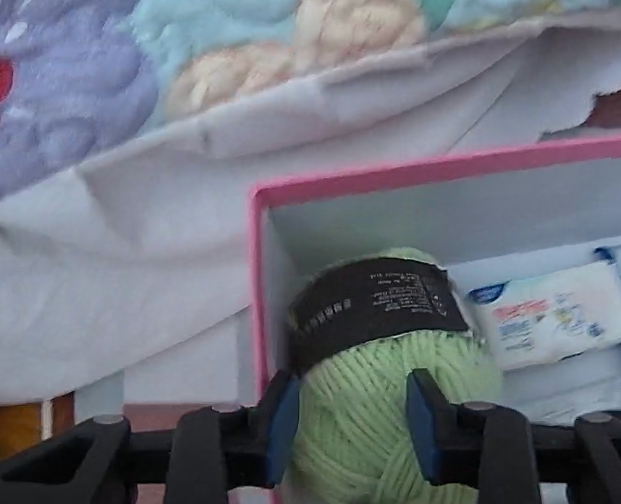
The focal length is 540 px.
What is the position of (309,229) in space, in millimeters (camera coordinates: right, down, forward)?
(0, -9, 212)

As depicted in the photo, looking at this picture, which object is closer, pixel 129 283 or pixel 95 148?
pixel 95 148

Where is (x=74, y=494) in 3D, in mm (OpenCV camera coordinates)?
(-34, 34, 66)

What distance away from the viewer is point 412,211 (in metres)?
0.208

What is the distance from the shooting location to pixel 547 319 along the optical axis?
0.235m

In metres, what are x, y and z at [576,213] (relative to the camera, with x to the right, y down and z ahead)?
(0.119, -0.018, 0.223)

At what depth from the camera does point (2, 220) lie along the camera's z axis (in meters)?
0.189

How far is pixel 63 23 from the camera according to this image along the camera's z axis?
15.3 cm

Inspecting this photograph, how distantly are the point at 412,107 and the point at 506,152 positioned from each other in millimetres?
79

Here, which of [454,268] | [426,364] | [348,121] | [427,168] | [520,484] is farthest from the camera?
[454,268]

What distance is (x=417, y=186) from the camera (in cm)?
19.3

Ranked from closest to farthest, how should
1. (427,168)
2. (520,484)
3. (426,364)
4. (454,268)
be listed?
(520,484)
(426,364)
(427,168)
(454,268)

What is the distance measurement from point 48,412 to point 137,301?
0.328 ft

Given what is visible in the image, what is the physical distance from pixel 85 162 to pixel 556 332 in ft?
0.709

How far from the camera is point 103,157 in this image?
194 mm

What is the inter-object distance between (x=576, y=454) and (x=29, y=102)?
18.7 cm

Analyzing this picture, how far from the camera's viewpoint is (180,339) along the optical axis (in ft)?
0.894

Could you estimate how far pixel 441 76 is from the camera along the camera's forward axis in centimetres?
22.3

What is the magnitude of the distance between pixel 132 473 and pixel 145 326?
174 mm

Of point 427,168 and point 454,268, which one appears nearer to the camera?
point 427,168

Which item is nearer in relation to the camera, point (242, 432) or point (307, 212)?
point (242, 432)

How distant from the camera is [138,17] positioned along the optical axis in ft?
0.546

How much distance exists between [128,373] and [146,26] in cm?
18.4
